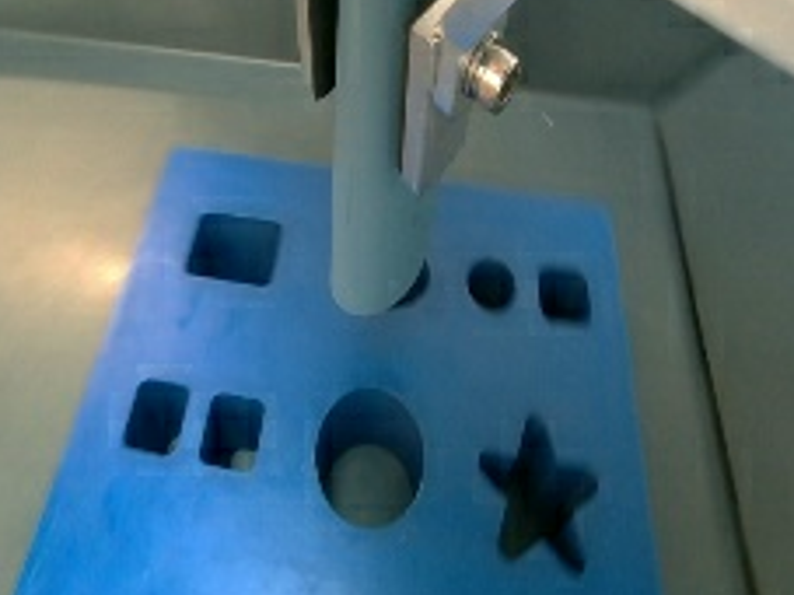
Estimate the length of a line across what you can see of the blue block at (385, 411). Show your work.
Real size ≈ 23.1 cm
Opposite edges: (82, 411), (634, 411)
Size in the image = 634 - 82 = 552 px
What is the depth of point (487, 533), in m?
0.204
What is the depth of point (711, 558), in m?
0.245
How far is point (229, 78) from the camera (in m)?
0.396
